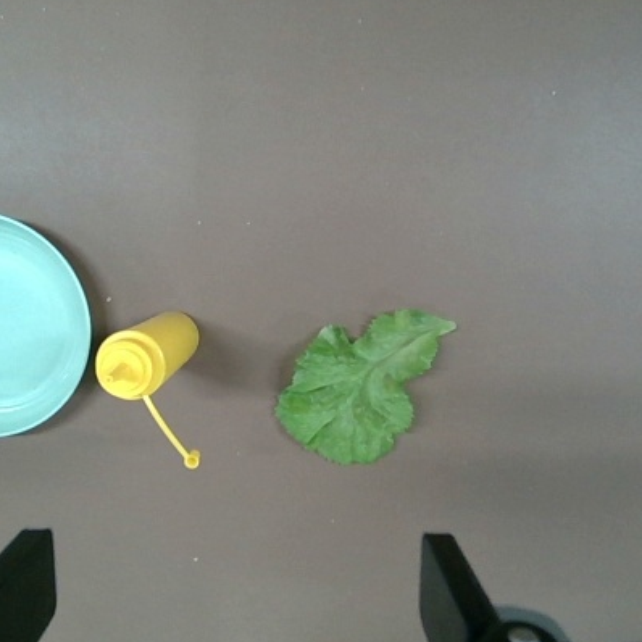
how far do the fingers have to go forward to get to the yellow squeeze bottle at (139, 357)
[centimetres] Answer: Approx. 24.5 centimetres.
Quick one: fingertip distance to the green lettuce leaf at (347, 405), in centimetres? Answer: Approx. 39.0 centimetres.
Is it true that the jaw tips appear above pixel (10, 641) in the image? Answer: Yes.
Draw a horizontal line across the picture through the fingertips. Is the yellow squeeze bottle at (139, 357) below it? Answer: No.
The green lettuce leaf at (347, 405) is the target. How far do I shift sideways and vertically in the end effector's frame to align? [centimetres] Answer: Right: 6.9 centimetres, down: 5.9 centimetres.
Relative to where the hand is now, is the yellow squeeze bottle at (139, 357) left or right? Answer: Left.
